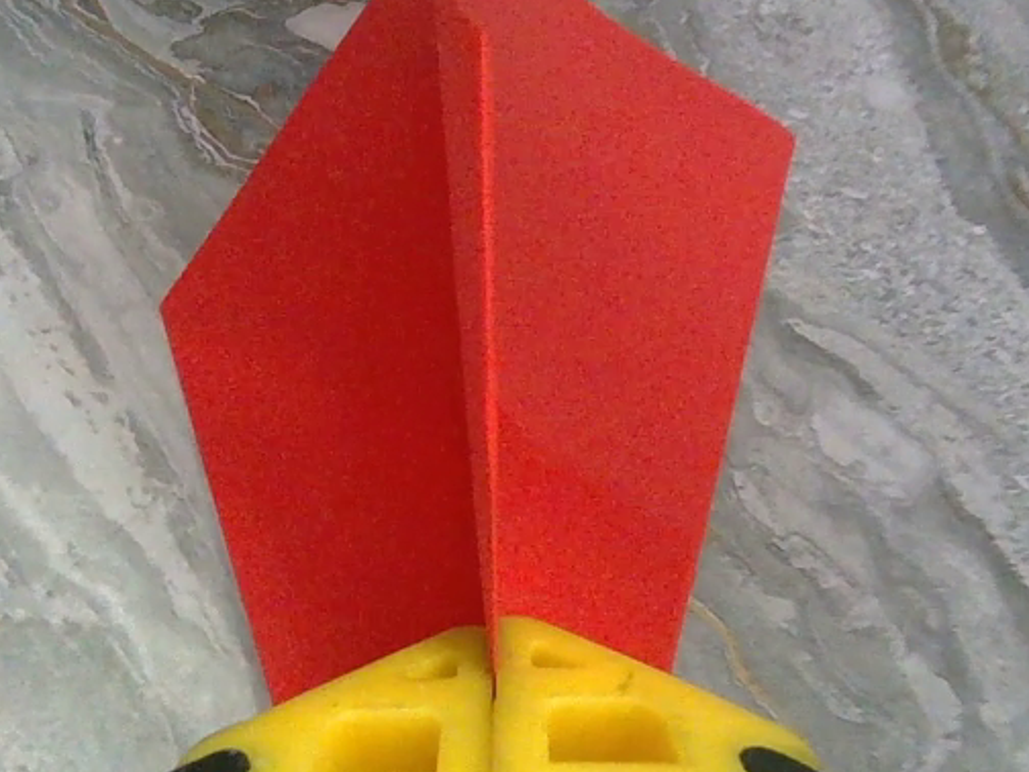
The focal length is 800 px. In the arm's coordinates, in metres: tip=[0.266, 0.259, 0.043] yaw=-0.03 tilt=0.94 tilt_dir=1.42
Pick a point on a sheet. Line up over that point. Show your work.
Sheet: pixel (595, 342)
Spot straight below the gripper: (463, 689)
Gap right in the picture ≈ 0.023 m
Gap up in the picture ≈ 0.058 m
Picture right, in the arm's axes = (cos(yaw), sin(yaw)) = (cos(-0.03), sin(-0.03)) = (1.000, -0.030)
Picture up, in the arm's axes = (-sin(yaw), cos(yaw)) = (0.030, 1.000)
Move = gap right * picture right + gap up * picture up = 0.023 * (1.000, -0.030) + 0.058 * (0.030, 1.000) = (0.025, 0.057) m
Target = tip + move = (0.266, 0.259) + (0.025, 0.057) = (0.291, 0.316) m
Length of the move = sqrt(0.025^2 + 0.057^2) = 0.062 m
Lined up to begin with (within 0.02 m)? 0.062 >= 0.02, so no
